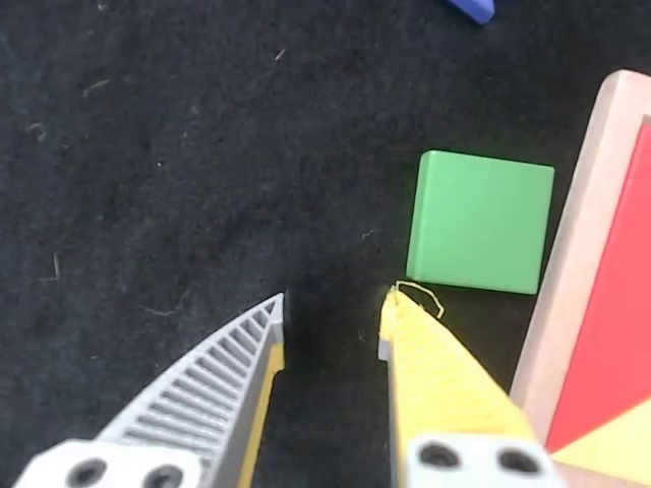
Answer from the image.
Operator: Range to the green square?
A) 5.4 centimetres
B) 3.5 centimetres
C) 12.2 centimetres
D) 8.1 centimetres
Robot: C
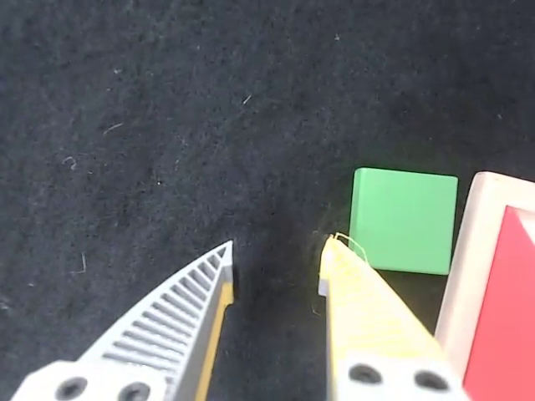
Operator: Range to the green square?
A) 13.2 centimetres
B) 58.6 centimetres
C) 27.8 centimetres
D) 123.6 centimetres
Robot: A
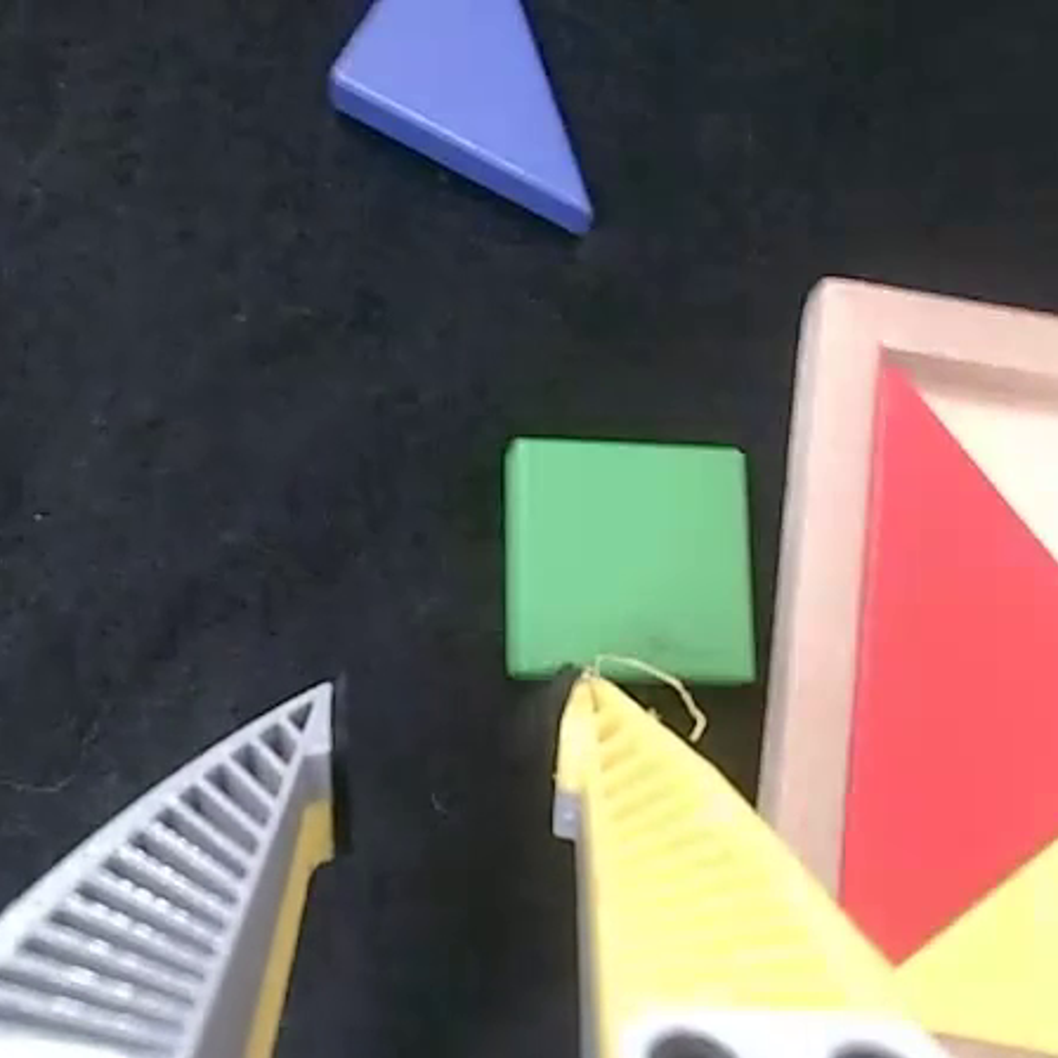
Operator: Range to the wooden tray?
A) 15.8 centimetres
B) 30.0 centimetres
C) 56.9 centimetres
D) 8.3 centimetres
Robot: A
